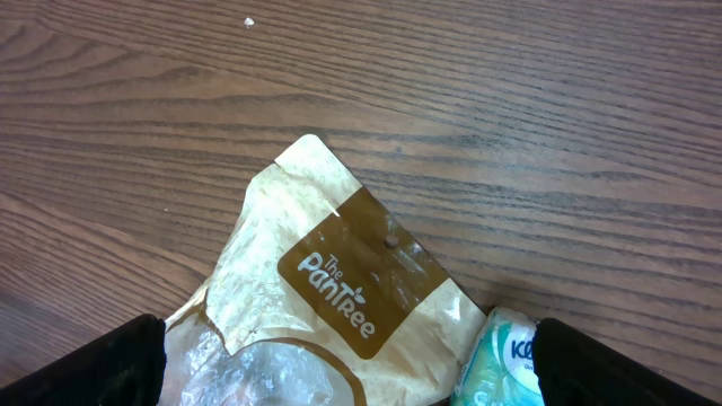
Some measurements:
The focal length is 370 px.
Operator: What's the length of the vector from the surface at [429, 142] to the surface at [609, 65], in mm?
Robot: 96
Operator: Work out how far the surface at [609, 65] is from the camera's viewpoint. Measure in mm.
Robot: 182
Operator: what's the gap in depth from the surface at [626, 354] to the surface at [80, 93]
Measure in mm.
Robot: 71
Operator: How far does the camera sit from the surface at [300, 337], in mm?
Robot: 183
